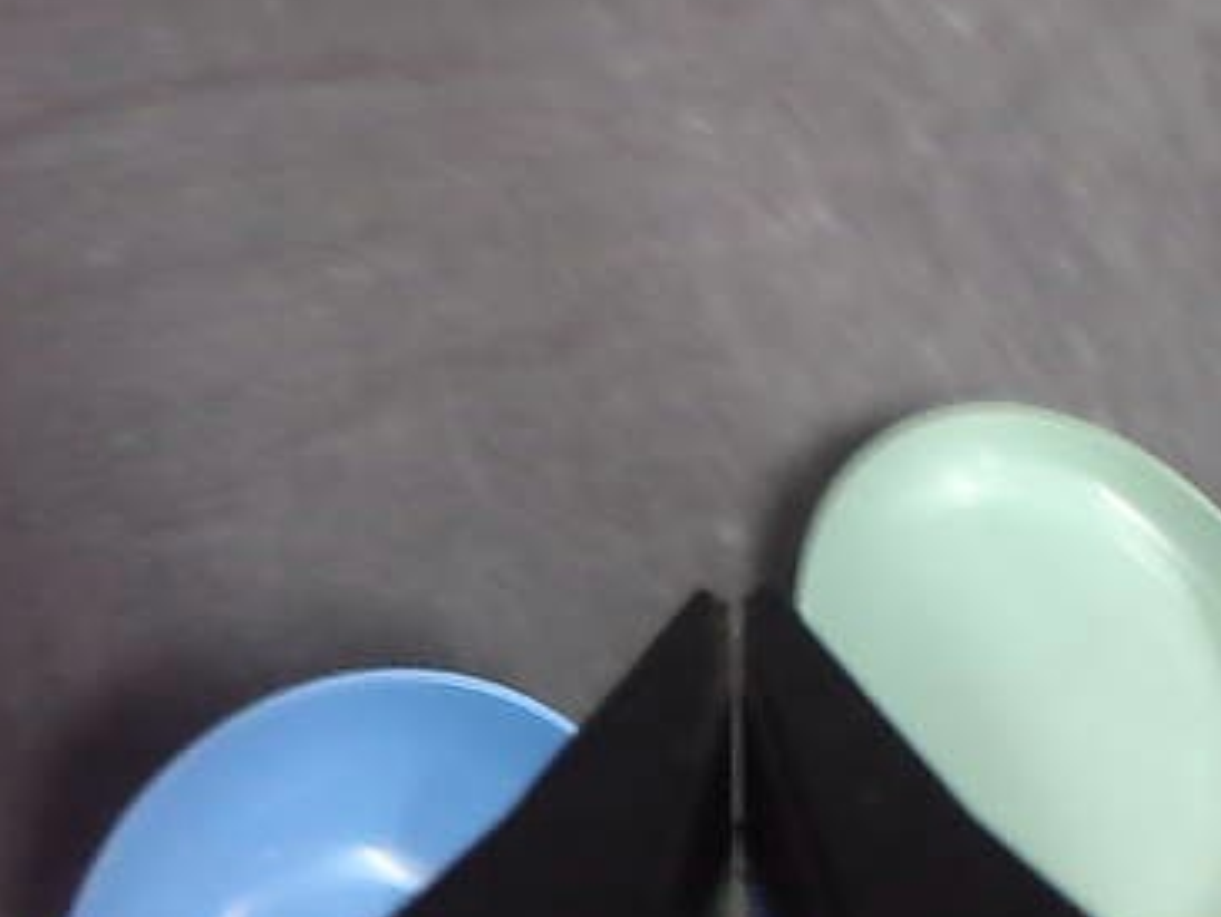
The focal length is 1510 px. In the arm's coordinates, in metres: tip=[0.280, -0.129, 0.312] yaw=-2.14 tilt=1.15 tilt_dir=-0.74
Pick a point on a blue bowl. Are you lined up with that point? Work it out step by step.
Blue bowl: pixel (296, 868)
Spot straight below the gripper: below the image
Error right in the image ≈ -0.011 m
Error up in the image ≈ 0.084 m
Image right, in the arm's axes = (cos(yaw), sin(yaw)) = (cos(-2.14), sin(-2.14)) = (-0.539, -0.842)
Image up, in the arm's axes = (-sin(yaw), cos(yaw)) = (0.842, -0.539)
Move = error right * image right + error up * image up = -0.011 * (-0.539, -0.842) + 0.084 * (0.842, -0.539) = (0.077, -0.036) m
Target = tip + move = (0.280, -0.129) + (0.077, -0.036) = (0.357, -0.165) m
Length of the move = sqrt(0.077^2 + (-0.036)^2) = 0.085 m
Lined up (within 0.02 m)? 0.085 >= 0.02, so no
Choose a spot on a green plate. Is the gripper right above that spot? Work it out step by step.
Green plate: pixel (1102, 684)
Spot straight below the gripper: below the image
Error right in the image ≈ 0.233 m
Error up in the image ≈ 0.183 m
Image right, in the arm's axes = (cos(yaw), sin(yaw)) = (cos(-2.14), sin(-2.14)) = (-0.539, -0.842)
Image up, in the arm's axes = (-sin(yaw), cos(yaw)) = (0.842, -0.539)
Move = error right * image right + error up * image up = 0.233 * (-0.539, -0.842) + 0.183 * (0.842, -0.539) = (0.028, -0.295) m
Target = tip + move = (0.280, -0.129) + (0.028, -0.295) = (0.308, -0.424) m
Length of the move = sqrt(0.028^2 + (-0.295)^2) = 0.296 m
Lined up (within 0.02 m)? 0.296 >= 0.02, so no
